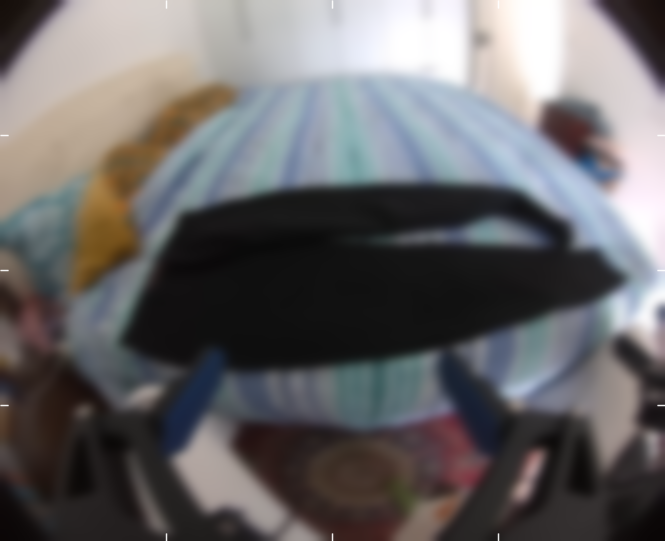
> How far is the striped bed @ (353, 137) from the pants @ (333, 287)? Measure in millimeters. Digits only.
532
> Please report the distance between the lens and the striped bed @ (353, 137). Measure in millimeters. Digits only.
673
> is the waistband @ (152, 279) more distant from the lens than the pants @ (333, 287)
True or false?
True
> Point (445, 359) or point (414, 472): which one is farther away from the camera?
point (414, 472)
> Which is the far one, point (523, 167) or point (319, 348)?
point (523, 167)
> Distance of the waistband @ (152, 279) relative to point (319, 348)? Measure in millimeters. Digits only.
360
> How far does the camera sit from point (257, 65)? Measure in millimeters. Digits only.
1663
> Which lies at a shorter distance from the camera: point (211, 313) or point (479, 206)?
point (211, 313)
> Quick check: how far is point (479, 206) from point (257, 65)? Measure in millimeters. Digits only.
2351
